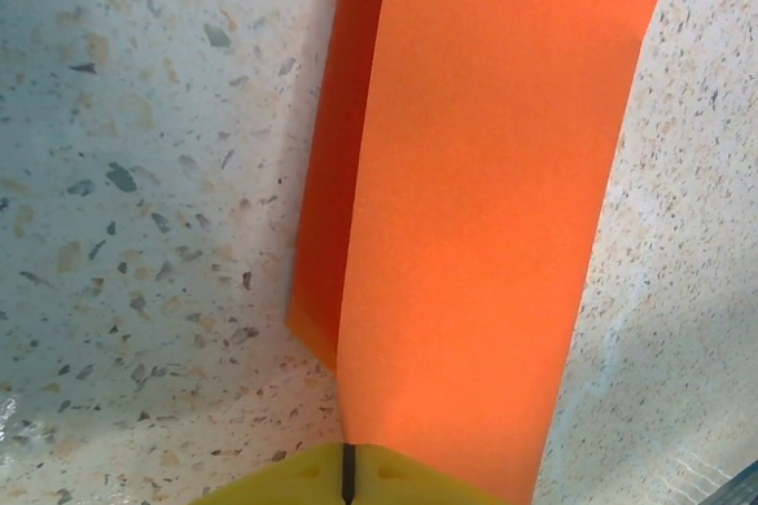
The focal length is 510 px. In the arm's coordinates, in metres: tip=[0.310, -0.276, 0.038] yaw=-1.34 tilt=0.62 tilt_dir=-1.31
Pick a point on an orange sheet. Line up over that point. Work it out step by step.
Orange sheet: pixel (474, 163)
Spot straight below the gripper: (280, 393)
Gap right in the picture ≈ 0.051 m
Gap up in the picture ≈ 0.046 m
Picture right, in the arm's axes = (cos(yaw), sin(yaw)) = (cos(-1.34), sin(-1.34)) = (0.229, -0.973)
Picture up, in the arm's axes = (-sin(yaw), cos(yaw)) = (0.973, 0.229)
Move = gap right × picture right + gap up × picture up = 0.051 × (0.229, -0.973) + 0.046 × (0.973, 0.229) = (0.056, -0.039) m
Target = tip + move = (0.310, -0.276) + (0.056, -0.039) = (0.366, -0.315) m
Length of the move = √(0.056² + (-0.039)²) = 0.068 m
Lined up already (within 0.02 m)? 0.068 ≥ 0.02, so no
